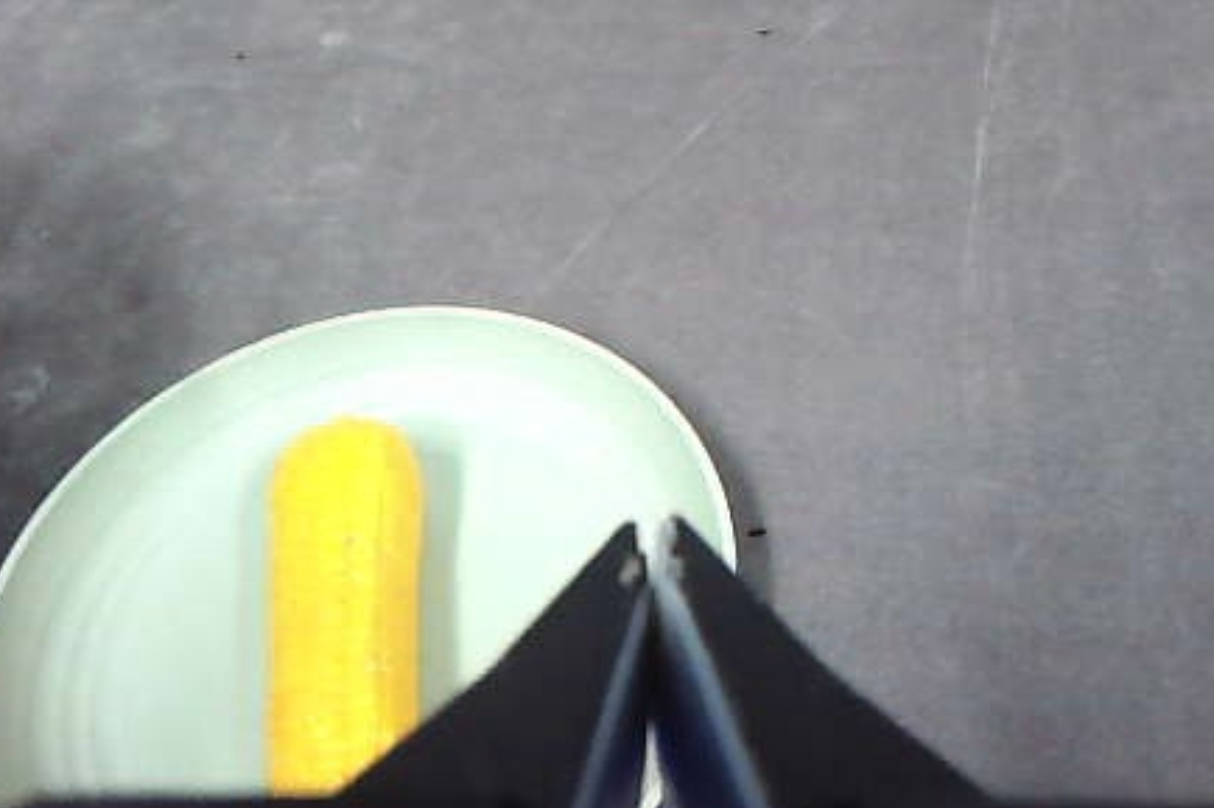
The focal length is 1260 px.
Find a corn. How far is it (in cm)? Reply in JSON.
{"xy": [342, 703], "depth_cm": 29.5}
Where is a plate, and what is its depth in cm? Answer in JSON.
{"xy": [113, 677], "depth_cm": 34.4}
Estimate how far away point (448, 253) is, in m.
0.457
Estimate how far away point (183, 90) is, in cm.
53.8
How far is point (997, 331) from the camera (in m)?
0.408
